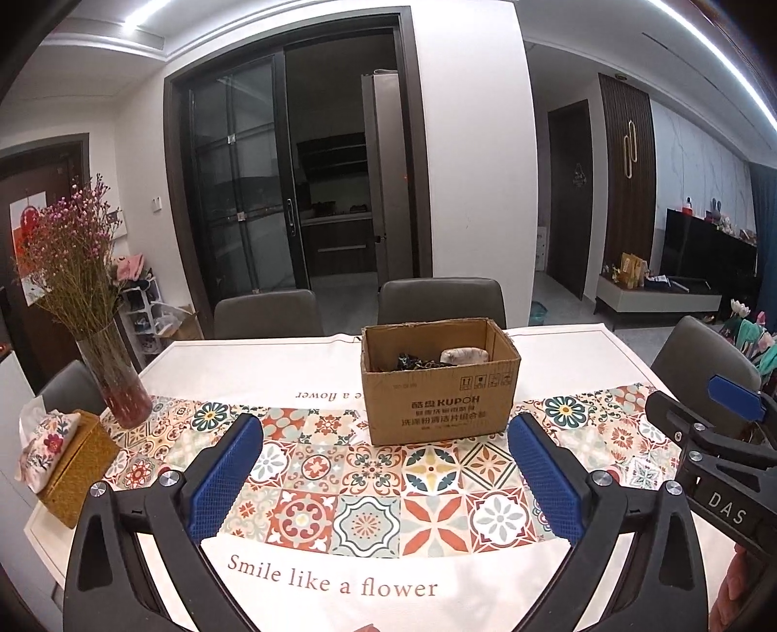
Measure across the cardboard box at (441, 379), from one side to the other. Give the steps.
Actual size ~ 20.4 cm
Edges: (437, 322), (446, 439)
Size in the image = sqrt((446 - 437)**2 + (439 - 322)**2) = 117 px
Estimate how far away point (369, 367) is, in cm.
51.3
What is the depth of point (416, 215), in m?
1.452
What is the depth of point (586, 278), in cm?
249.3
